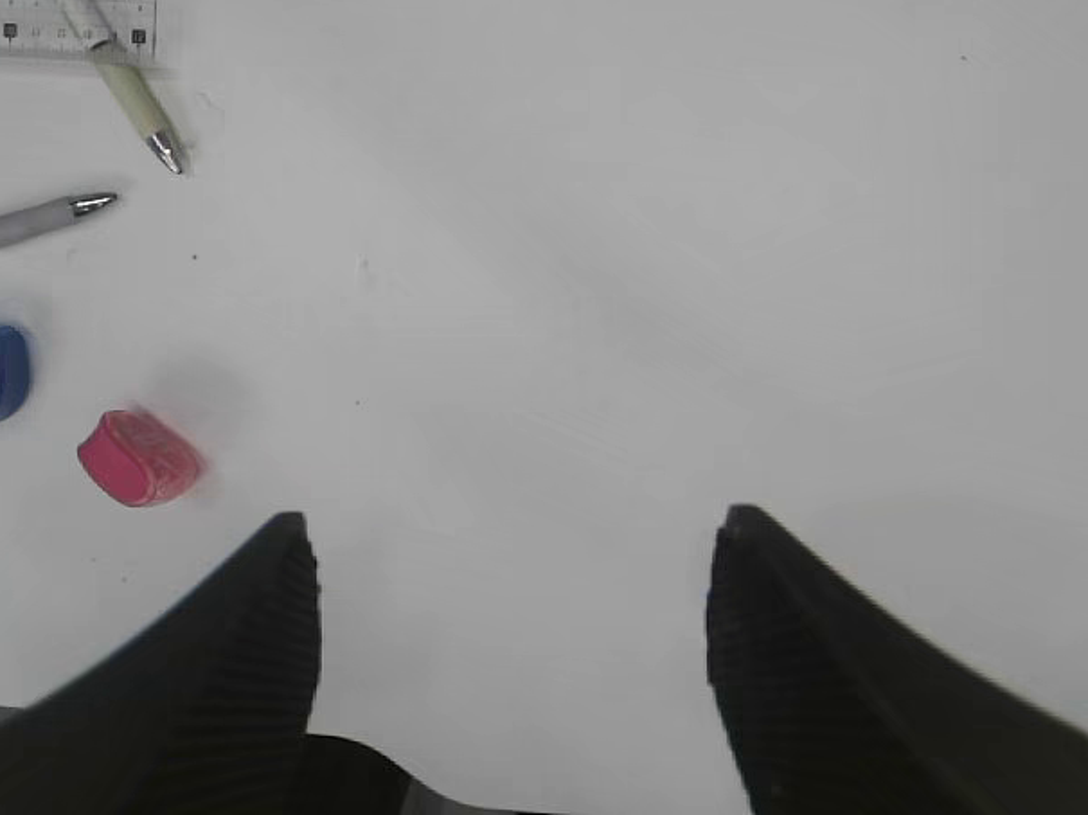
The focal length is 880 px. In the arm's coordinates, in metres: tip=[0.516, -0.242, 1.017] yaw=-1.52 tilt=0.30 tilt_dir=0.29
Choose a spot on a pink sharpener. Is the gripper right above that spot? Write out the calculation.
Pink sharpener: pixel (139, 457)
Spot straight below the gripper: (539, 335)
Error right in the picture ≈ -0.145 m
Error up in the picture ≈ -0.041 m
Picture right, in the arm's axes = (cos(yaw), sin(yaw)) = (cos(-1.52), sin(-1.52)) = (0.051, -0.999)
Picture up, in the arm's axes = (-sin(yaw), cos(yaw)) = (0.999, 0.051)
Move = error right × picture right + error up × picture up = -0.145 × (0.051, -0.999) + (-0.041) × (0.999, 0.051) = (-0.048, 0.143) m
New position = tip + move = (0.516, -0.242) + (-0.048, 0.143) = (0.468, -0.099) m
Length of the move = √((-0.048)² + 0.143²) = 0.151 m
Lined up (within 0.02 m)? 0.151 ≥ 0.02, so no
